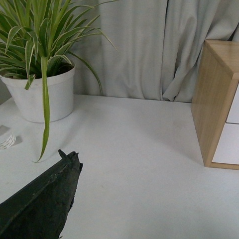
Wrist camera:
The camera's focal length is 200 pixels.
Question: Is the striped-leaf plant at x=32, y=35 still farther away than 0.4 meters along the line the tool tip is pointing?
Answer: nope

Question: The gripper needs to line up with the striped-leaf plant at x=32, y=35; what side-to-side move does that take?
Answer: left 0.191 meters

